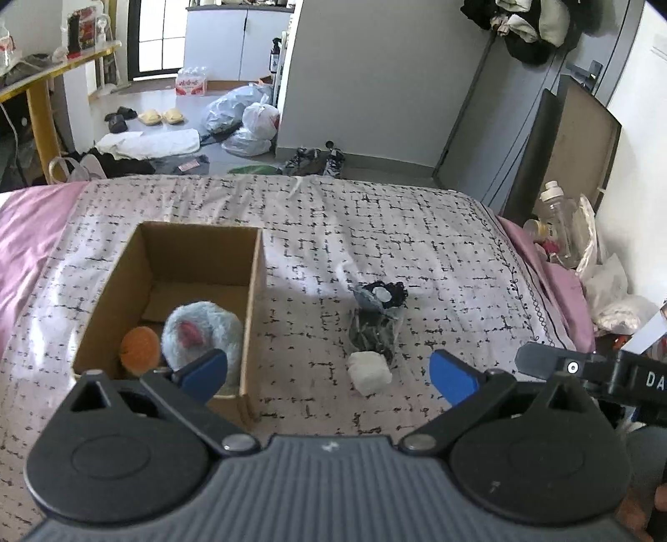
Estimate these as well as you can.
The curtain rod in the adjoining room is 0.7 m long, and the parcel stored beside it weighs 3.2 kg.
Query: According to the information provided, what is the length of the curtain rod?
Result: 0.7 m
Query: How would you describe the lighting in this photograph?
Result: The room is brightly and fairly evenly lit.
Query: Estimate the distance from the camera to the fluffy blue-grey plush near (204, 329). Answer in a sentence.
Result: In camera coordinates, the fluffy blue-grey plush near (204, 329) has a depth of 24.2 cm.
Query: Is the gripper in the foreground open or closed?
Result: The gripper is open, with its two blue-tipped fingers set well apart.
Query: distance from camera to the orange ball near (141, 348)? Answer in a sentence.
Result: Seen from the camera, the orange ball near (141, 348) lies at a depth of 26.1 cm.
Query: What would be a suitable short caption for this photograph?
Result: Gripper above a bed with a box of soft toys
